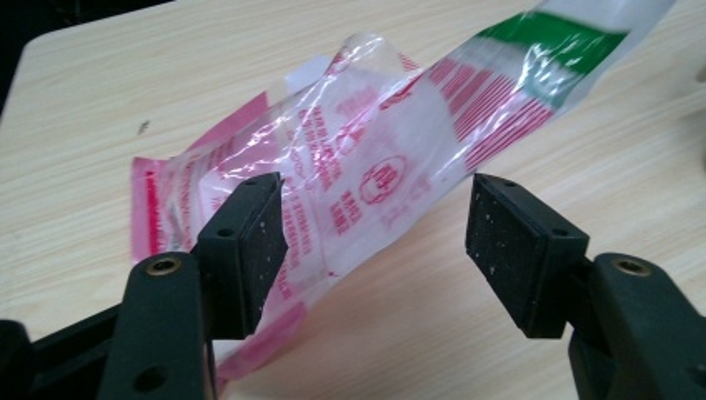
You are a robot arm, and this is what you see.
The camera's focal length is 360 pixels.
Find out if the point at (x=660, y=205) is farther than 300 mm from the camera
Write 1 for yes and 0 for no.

0

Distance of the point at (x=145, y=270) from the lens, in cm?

6.9

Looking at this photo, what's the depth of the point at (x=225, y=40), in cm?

33.9

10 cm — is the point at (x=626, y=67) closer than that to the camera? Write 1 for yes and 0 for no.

0

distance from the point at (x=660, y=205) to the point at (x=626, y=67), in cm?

13.2

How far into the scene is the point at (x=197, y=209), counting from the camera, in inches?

5.9

